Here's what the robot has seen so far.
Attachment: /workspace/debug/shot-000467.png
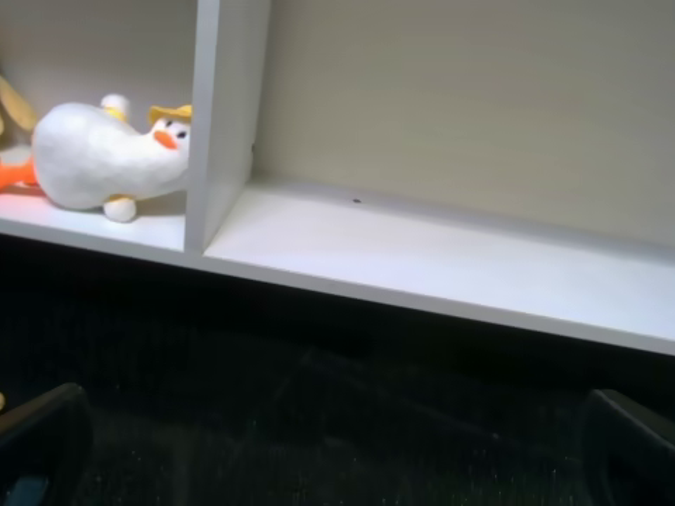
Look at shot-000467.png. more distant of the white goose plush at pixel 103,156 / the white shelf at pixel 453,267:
The white shelf
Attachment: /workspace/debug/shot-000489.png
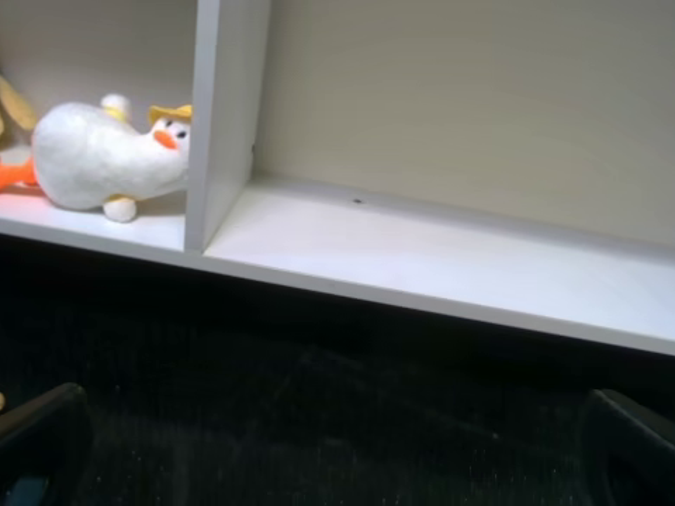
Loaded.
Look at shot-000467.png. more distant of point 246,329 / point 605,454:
Point 246,329
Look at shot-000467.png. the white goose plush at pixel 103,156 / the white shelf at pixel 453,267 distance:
0.270 meters
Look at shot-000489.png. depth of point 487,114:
0.466 meters
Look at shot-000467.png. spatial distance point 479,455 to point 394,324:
0.145 meters
